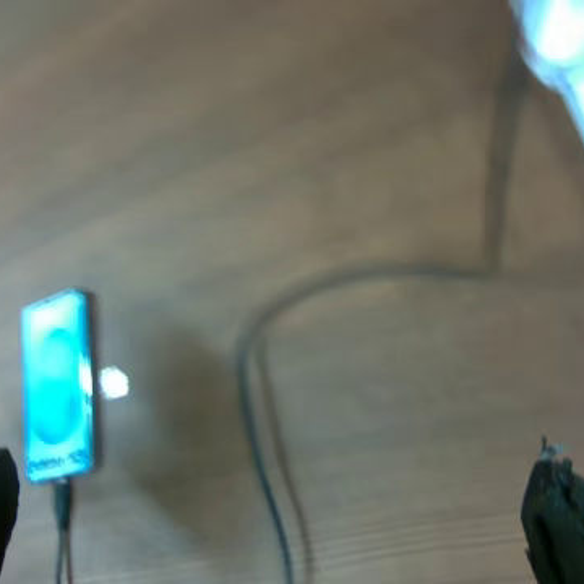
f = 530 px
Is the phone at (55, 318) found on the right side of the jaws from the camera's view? No
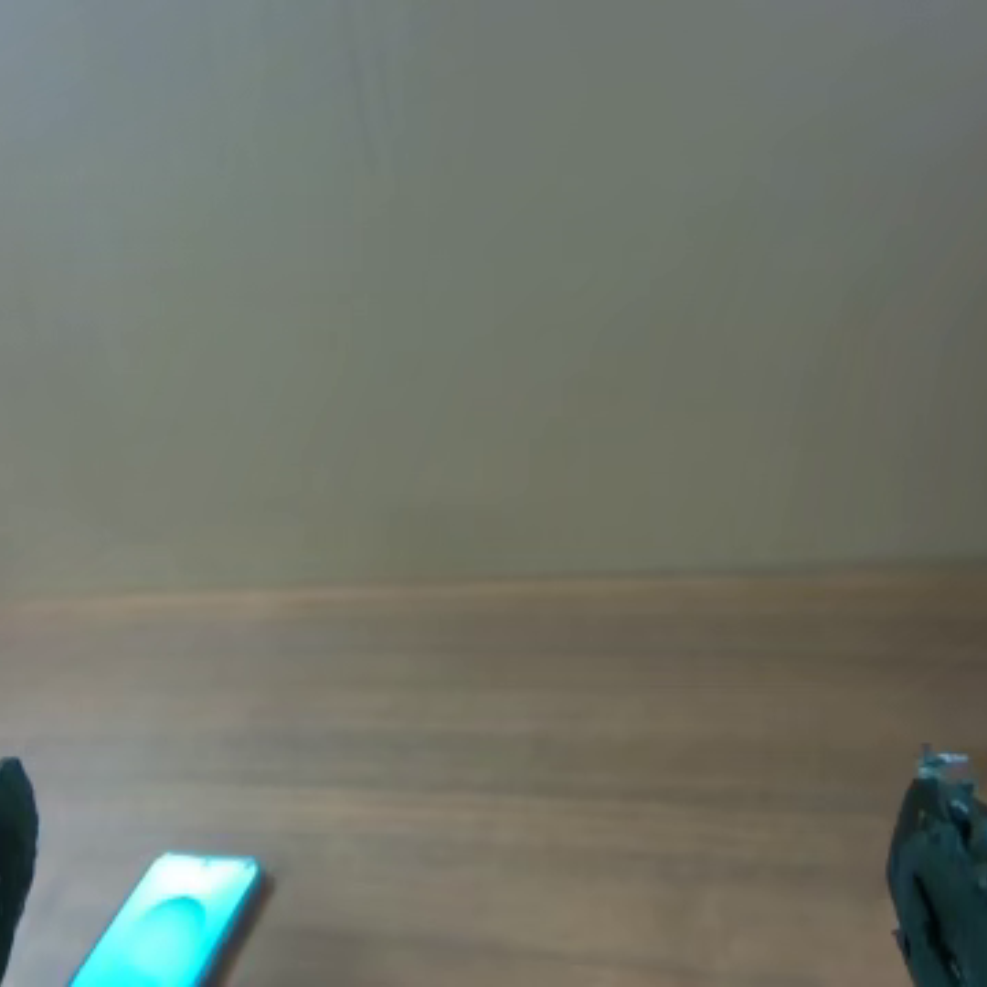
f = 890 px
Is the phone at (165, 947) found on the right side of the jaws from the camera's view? No
